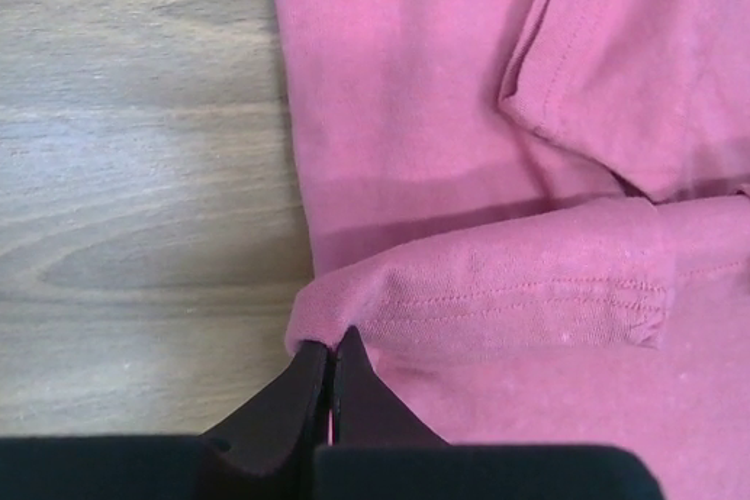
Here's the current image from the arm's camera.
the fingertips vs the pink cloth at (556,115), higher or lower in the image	lower
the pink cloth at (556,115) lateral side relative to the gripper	right
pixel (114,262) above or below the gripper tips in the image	above
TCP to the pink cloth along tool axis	71 mm
